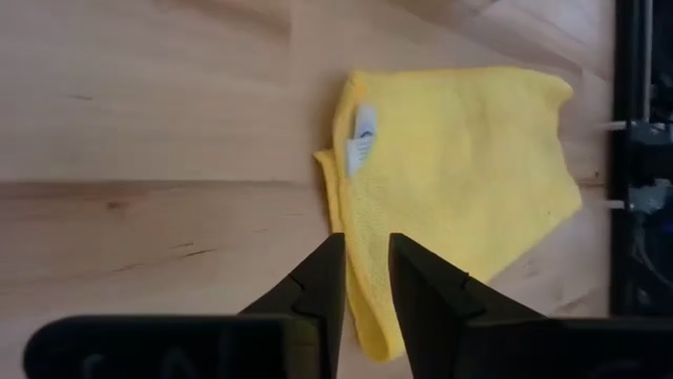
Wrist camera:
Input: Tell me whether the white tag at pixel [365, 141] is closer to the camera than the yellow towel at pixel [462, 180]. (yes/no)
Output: yes
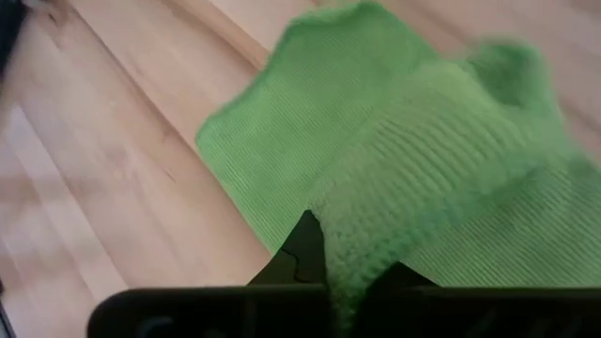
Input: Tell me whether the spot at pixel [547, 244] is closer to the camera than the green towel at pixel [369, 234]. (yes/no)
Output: no
